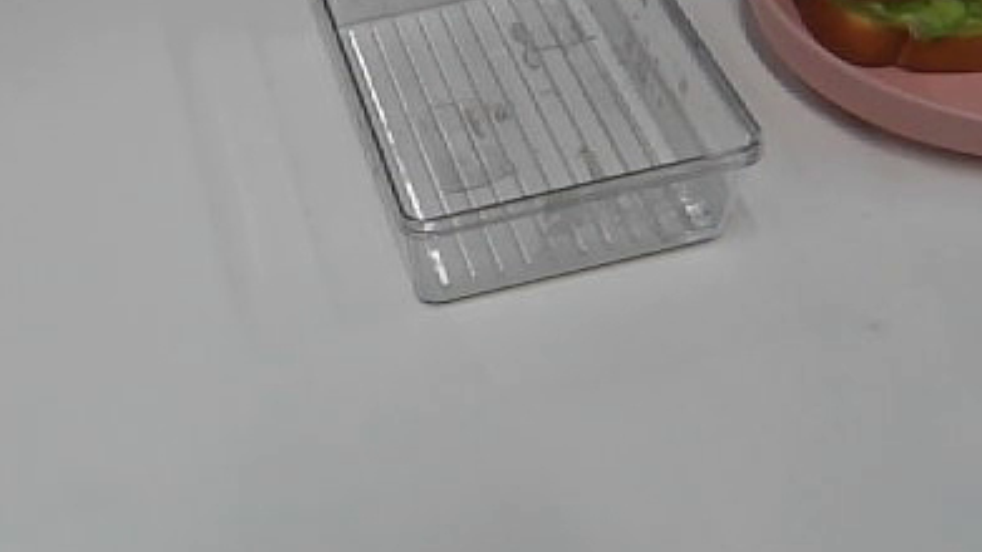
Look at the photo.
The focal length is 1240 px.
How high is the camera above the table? approximately 0.353 meters
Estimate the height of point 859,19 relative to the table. approximately 0.025 meters
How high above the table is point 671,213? approximately 0.018 meters
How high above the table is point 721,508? approximately 0.000 meters
